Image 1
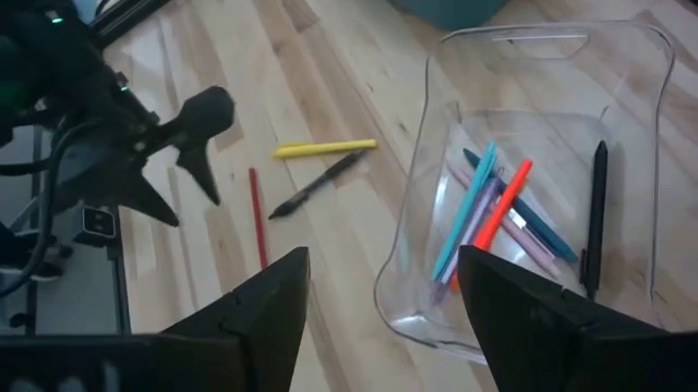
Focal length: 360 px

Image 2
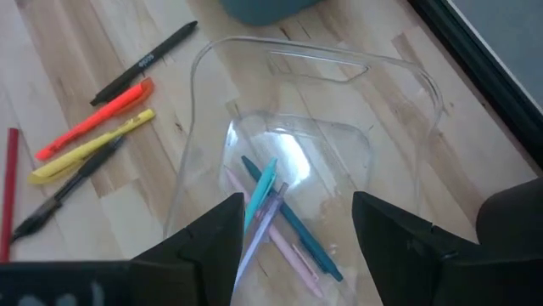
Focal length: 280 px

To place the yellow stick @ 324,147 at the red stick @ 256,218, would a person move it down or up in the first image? down
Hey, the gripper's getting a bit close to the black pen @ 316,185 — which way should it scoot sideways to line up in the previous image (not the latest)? left
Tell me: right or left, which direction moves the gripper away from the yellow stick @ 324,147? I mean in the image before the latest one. right
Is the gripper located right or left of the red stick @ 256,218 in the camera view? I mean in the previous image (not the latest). right
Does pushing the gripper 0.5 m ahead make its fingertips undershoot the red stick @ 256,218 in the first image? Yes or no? no
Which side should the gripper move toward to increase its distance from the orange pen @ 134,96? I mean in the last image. right
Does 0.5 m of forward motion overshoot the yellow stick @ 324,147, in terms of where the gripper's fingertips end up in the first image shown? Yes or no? yes
